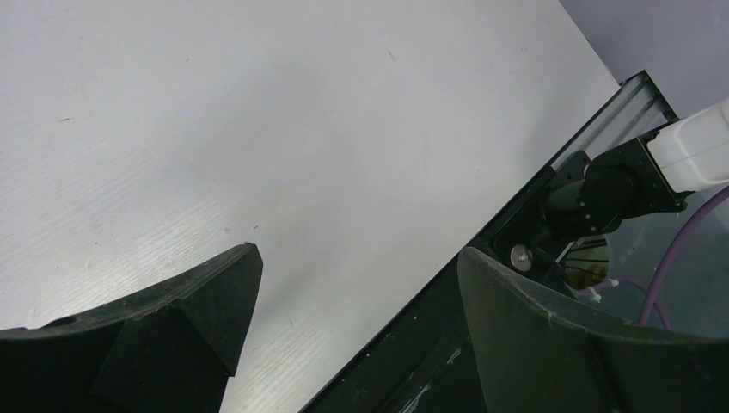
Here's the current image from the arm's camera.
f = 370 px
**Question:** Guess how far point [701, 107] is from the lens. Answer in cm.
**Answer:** 54.3

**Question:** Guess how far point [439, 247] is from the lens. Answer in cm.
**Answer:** 38.5

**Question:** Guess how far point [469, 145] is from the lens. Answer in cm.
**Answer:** 42.5

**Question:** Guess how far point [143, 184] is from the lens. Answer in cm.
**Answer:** 30.2

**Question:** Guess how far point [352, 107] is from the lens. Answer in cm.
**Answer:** 38.3

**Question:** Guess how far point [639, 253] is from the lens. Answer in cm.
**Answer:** 48.7

